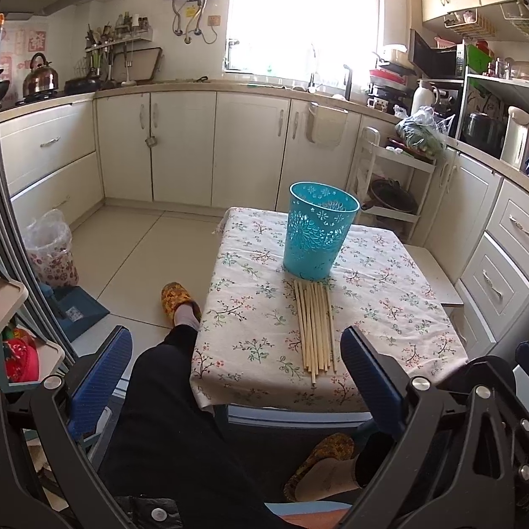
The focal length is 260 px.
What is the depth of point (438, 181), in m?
0.889
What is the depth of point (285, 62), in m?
1.389
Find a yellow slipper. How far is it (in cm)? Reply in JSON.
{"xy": [174, 296], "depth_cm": 94.5}
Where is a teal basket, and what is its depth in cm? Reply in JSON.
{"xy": [321, 214], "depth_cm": 40.1}
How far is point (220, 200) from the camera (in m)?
1.465
